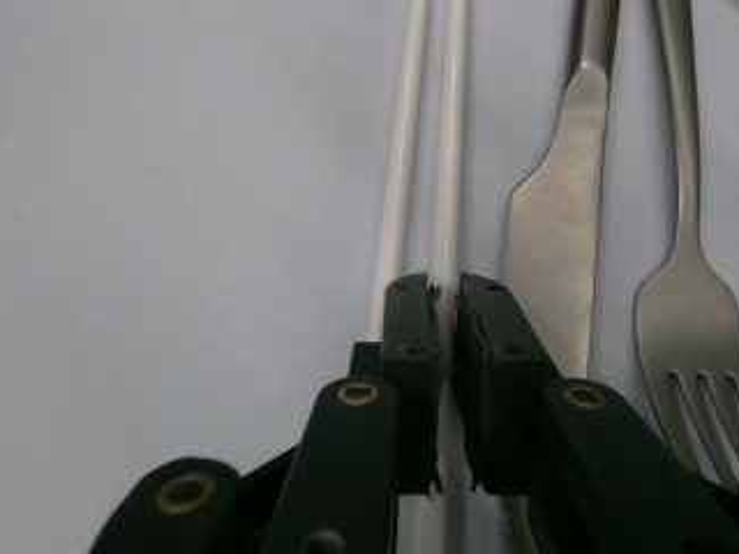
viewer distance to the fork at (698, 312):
106 mm
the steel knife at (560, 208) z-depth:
115 mm
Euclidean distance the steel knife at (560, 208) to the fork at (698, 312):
37 mm
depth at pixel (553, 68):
125 mm
